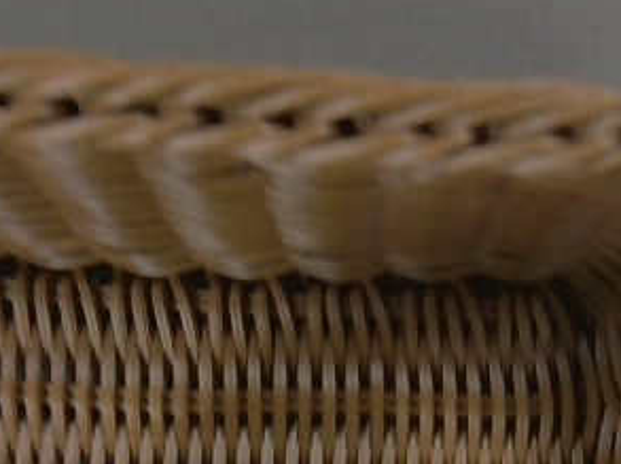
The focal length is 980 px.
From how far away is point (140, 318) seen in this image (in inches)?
8.48

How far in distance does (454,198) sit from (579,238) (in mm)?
32

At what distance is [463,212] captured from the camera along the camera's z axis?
7.03 inches

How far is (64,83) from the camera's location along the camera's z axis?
16.5 cm

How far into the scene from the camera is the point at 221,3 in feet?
0.76

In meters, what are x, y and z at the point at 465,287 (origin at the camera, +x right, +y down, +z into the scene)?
(0.033, 0.012, 0.211)

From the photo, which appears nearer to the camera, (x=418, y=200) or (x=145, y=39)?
(x=418, y=200)

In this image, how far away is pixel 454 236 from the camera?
190 millimetres

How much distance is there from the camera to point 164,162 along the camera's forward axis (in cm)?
16.8

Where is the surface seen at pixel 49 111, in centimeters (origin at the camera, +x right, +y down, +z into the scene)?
(-4.2, -1.9, 16.6)

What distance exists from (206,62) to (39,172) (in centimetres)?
6.6

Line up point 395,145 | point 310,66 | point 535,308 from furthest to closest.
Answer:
point 310,66 → point 535,308 → point 395,145

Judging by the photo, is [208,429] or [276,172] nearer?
[276,172]

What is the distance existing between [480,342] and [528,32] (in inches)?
2.87

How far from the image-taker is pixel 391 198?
17.5 centimetres

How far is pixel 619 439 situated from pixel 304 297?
7.4 cm

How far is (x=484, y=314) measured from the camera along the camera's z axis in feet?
0.69

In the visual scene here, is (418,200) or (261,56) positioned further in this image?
(261,56)

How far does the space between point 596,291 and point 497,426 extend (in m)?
0.04

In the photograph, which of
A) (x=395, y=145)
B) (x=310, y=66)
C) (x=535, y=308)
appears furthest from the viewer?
(x=310, y=66)

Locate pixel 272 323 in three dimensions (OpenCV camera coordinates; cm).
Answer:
(-0.8, 2.0, 21.6)

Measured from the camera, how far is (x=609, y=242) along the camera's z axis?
188mm

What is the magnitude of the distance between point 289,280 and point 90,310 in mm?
43
